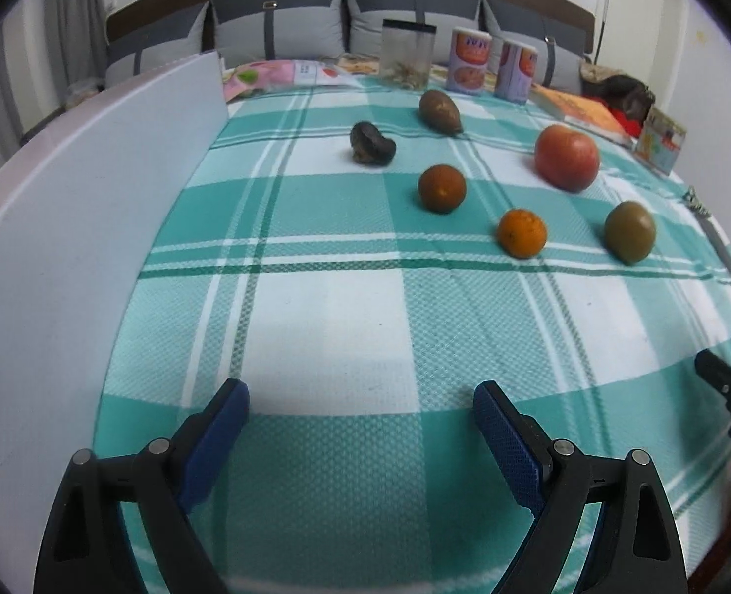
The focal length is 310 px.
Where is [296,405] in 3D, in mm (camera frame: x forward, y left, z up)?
(118, 28, -44)

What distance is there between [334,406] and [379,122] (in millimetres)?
292

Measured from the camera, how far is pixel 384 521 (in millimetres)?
90

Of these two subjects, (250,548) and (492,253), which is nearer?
(250,548)

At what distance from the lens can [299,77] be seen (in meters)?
0.363

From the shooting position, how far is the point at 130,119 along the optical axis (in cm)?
12.5

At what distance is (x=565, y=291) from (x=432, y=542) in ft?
0.503

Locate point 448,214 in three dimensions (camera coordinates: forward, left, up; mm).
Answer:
(194, -56, 55)

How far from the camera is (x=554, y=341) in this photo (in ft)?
0.449

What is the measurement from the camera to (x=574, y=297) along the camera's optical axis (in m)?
0.155

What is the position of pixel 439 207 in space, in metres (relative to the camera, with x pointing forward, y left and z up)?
(0.188, -0.048, 0.058)

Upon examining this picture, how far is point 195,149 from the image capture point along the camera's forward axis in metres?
0.230

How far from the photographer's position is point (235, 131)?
28.8 cm

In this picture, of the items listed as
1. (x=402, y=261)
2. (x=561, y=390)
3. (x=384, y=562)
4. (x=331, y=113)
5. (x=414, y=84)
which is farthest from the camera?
(x=414, y=84)

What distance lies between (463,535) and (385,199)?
0.643ft

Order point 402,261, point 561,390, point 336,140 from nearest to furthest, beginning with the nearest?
point 561,390
point 402,261
point 336,140

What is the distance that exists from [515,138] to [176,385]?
39.5cm

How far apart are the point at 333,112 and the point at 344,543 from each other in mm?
384

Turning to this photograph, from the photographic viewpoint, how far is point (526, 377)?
0.125 metres

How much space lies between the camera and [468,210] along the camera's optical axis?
0.650 feet

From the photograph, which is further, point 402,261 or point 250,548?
point 402,261

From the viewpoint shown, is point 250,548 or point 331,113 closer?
point 250,548

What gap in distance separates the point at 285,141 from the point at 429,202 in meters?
0.165
